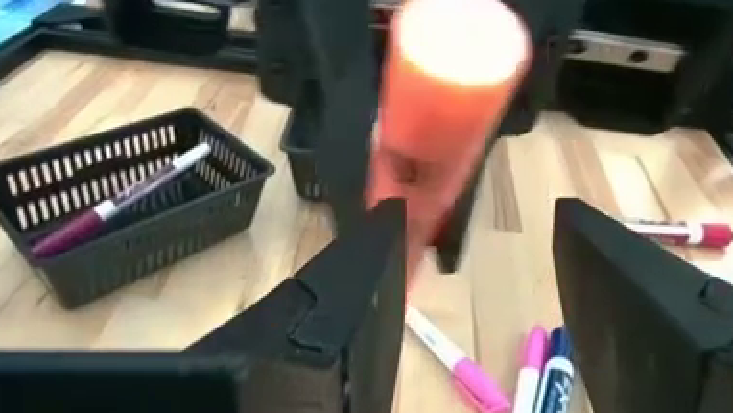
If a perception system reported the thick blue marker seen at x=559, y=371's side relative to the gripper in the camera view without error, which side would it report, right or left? right
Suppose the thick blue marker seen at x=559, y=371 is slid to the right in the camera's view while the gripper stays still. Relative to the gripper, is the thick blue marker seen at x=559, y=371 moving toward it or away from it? away from it
